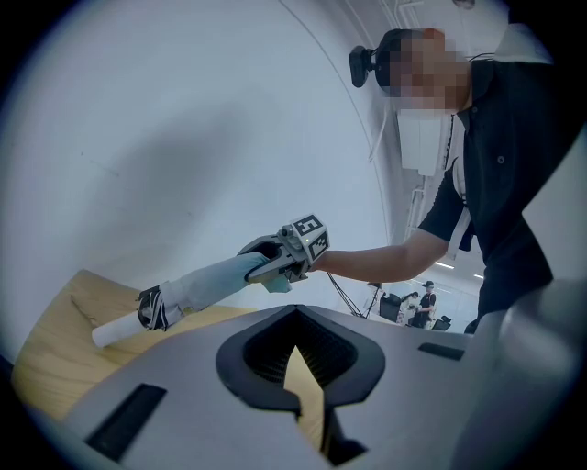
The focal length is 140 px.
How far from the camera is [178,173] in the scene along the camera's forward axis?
0.873 ft

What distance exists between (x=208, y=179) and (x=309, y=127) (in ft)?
1.60

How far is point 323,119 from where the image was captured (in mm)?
570

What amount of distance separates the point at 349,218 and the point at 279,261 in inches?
34.43

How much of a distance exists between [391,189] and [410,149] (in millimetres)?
805

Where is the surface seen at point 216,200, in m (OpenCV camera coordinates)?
(-0.215, -0.097, 0.352)

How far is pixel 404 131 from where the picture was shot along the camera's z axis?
1.19m

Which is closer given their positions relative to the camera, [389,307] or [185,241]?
[185,241]

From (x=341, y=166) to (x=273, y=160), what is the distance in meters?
0.50

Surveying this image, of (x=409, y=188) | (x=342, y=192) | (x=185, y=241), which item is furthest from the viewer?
(x=409, y=188)

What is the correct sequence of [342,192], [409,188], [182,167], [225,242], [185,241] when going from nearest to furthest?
[182,167] < [185,241] < [225,242] < [342,192] < [409,188]

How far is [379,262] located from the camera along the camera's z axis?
316 mm

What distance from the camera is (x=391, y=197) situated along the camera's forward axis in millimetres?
2160

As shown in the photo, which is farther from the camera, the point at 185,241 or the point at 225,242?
the point at 225,242

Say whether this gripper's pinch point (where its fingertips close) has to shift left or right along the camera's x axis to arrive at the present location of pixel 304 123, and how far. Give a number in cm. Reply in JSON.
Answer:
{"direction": "right", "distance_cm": 4.0}

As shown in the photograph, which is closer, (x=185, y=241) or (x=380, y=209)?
(x=185, y=241)

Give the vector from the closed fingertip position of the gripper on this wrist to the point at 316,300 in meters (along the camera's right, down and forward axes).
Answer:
(0.156, 0.412, 0.816)

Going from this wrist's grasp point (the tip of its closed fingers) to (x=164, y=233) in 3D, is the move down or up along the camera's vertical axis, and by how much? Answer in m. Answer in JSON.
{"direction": "up", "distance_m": 0.058}

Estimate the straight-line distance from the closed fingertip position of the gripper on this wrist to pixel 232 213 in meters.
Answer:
0.36

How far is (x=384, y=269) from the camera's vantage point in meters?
0.31

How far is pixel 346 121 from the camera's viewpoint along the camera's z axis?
711mm

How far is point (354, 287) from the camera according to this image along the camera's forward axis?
1559 mm

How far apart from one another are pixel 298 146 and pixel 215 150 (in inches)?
13.02

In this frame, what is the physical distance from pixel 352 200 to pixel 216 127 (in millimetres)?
930

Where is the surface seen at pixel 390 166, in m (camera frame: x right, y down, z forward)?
(1.515, -1.082, 1.792)

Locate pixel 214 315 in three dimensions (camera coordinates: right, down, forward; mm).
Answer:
(-249, 251, 364)

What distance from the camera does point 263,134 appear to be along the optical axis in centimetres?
39.6
